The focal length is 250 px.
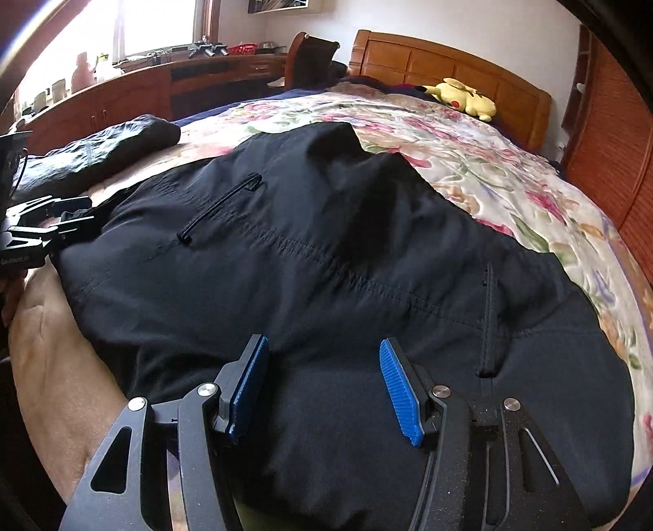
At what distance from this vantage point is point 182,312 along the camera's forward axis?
11.6 centimetres

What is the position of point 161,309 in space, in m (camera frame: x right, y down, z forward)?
(-0.088, 0.016, 0.114)

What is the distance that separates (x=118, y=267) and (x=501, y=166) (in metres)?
0.801

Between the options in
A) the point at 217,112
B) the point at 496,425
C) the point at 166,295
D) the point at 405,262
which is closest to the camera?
the point at 496,425

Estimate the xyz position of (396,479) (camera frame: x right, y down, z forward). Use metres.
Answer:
(0.031, 0.086, 0.079)

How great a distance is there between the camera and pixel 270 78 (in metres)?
1.278

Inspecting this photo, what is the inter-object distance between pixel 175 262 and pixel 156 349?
5.7cm

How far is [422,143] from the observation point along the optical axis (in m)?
0.491

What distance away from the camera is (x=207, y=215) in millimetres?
163

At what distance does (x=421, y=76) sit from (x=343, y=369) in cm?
180.2

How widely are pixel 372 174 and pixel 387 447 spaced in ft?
0.643

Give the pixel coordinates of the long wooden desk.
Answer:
[135,86]

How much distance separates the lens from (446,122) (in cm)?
94.6

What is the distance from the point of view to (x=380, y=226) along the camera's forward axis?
171mm

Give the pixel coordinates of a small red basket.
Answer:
(242, 49)

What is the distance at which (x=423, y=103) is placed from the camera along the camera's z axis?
104.4 centimetres

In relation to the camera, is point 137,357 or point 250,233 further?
point 250,233

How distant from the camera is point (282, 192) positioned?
17.6cm

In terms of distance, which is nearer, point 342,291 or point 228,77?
point 342,291
